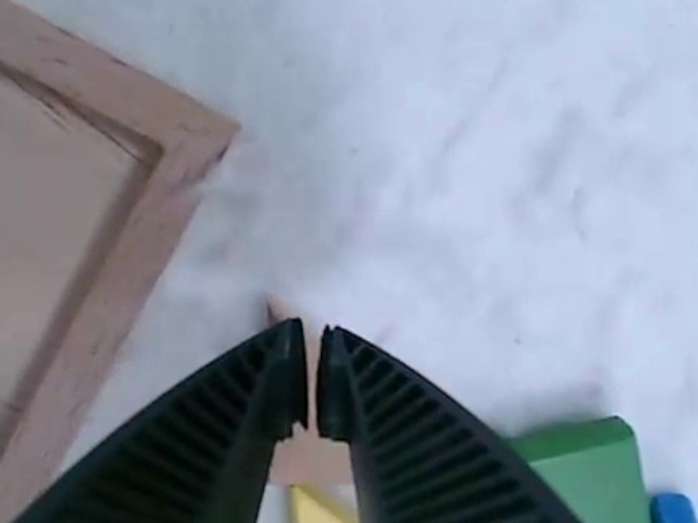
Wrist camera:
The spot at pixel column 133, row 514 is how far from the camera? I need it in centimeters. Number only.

8.4

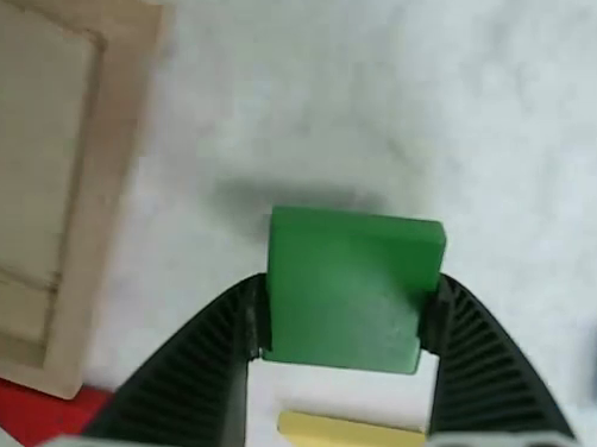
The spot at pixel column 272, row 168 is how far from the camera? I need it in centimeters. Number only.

12.5

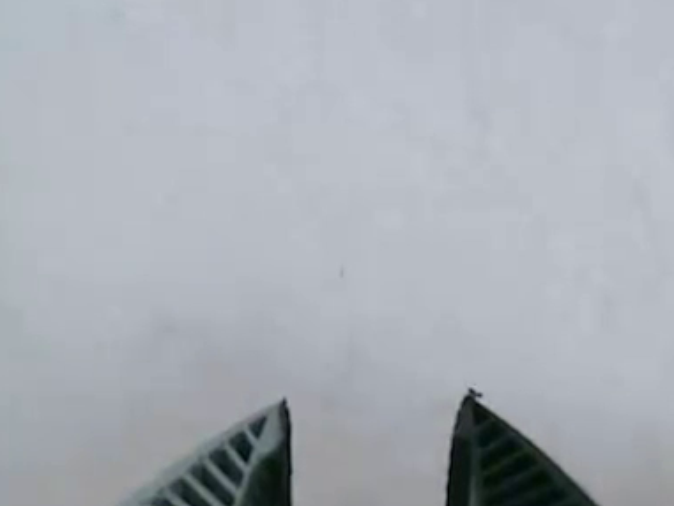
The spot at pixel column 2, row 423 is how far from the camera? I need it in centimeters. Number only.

16.1

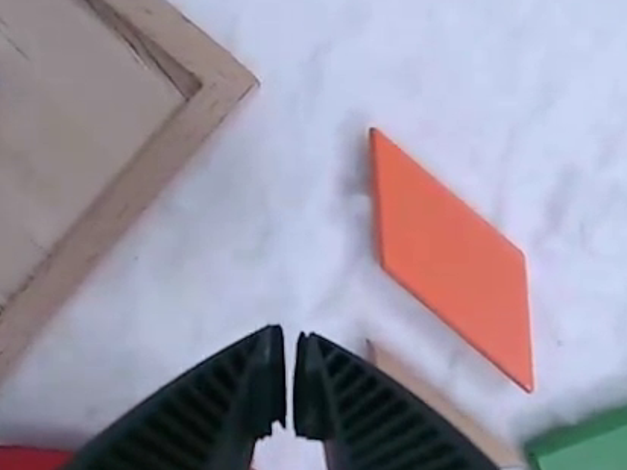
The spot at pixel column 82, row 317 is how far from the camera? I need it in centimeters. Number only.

17.4

